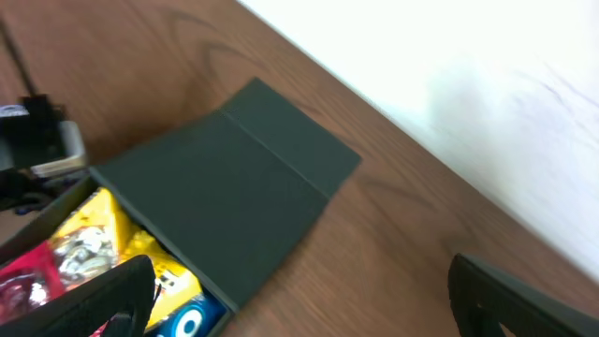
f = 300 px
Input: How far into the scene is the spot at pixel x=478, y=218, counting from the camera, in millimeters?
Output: Around 408 millimeters.
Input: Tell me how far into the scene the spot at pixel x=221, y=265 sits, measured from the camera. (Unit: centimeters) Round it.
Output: Around 29 centimeters.
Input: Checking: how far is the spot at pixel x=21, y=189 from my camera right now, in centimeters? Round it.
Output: Around 28 centimeters.
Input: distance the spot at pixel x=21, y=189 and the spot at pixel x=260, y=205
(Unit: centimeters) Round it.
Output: Around 23 centimeters.
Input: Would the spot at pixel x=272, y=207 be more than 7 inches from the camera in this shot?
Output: Yes.
